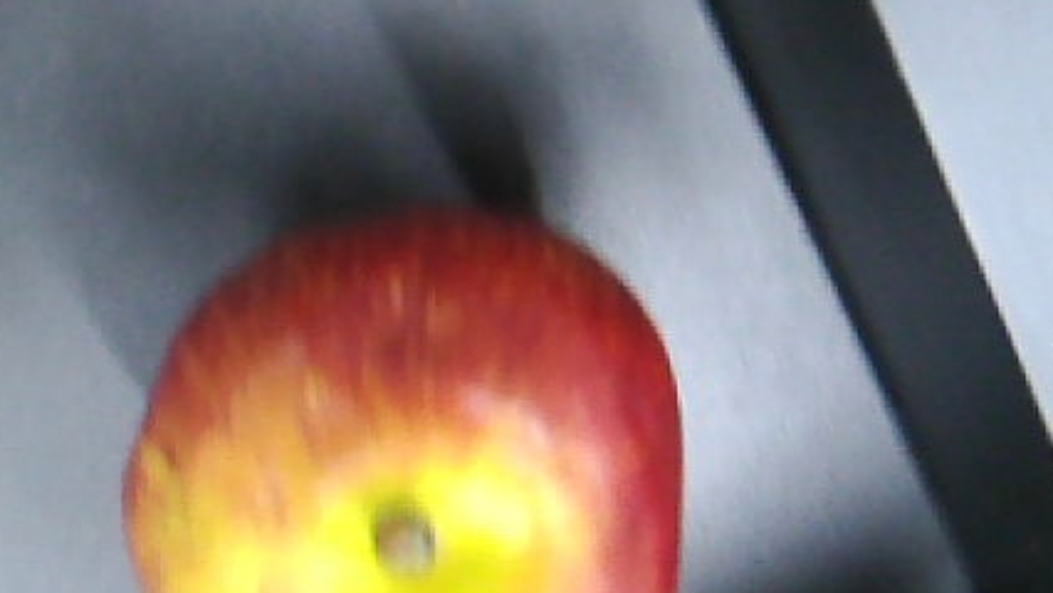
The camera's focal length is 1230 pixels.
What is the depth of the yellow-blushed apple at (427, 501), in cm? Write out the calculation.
Physical size ~ 6.5 cm
Edges: (124, 501), (680, 501)
Size in pixels = 680 - 124 = 556 px
Depth = focal length * physical size / size in pixels = 1230 * 6.5 / 556 = 14.4 cm
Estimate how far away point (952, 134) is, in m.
0.151
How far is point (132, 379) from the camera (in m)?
0.201
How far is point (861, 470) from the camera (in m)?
0.210
